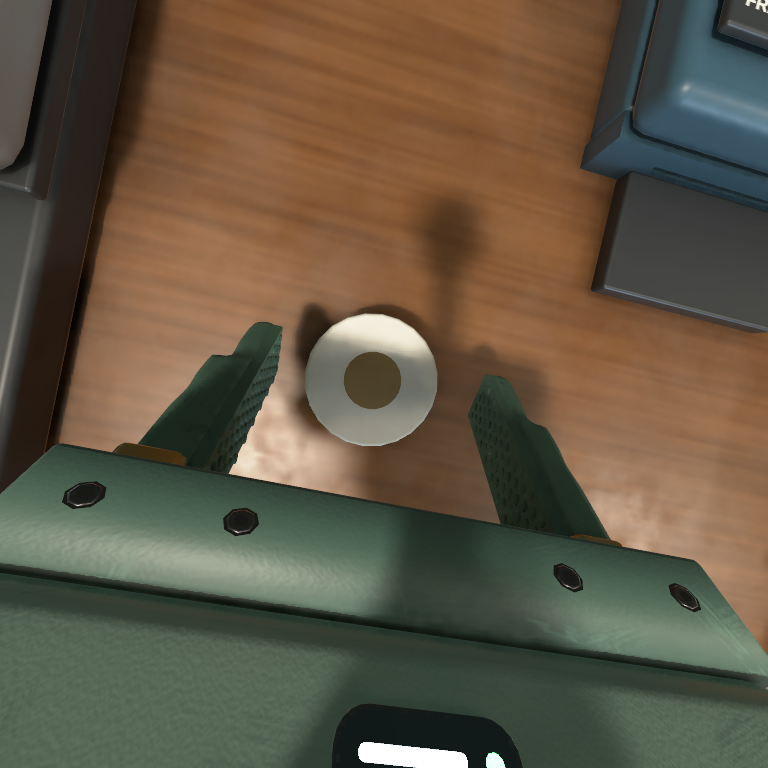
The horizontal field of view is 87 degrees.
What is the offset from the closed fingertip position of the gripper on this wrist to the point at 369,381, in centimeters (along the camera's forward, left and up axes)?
(1.5, 0.5, -0.3)

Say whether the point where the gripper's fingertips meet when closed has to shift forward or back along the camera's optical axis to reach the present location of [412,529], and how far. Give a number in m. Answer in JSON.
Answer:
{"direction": "back", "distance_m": 0.089}

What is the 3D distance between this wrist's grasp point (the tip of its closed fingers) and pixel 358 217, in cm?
9.1

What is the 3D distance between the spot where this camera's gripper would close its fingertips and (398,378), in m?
0.02

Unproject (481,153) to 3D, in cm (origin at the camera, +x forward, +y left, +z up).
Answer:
(20.3, -4.9, 11.6)

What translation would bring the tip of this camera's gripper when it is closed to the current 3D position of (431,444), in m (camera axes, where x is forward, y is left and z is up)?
(0.056, -0.026, -0.035)

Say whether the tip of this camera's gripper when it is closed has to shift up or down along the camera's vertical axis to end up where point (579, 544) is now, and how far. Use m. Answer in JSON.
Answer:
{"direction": "down", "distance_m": 0.032}

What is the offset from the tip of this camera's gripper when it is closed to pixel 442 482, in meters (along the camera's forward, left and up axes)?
(0.057, -0.032, -0.055)

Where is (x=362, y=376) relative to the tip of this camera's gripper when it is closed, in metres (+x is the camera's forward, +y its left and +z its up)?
(0.014, 0.008, -0.001)

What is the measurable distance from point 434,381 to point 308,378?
2.07 inches

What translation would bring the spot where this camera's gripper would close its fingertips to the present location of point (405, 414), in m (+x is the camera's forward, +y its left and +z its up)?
(0.018, -0.010, -0.017)

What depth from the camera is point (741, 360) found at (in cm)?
22.5

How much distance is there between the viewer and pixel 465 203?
0.20 meters

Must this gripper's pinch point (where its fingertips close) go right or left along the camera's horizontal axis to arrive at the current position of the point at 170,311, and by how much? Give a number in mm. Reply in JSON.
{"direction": "left", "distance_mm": 100}

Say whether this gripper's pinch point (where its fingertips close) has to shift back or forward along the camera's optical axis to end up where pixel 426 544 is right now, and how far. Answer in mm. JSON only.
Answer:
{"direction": "back", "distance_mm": 91}

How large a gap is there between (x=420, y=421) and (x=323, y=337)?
54mm

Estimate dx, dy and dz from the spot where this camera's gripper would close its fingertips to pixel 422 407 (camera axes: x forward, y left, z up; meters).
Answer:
(0.018, -0.017, -0.014)

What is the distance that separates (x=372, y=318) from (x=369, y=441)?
0.05 metres

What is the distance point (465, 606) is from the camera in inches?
2.14

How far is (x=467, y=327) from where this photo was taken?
0.21m
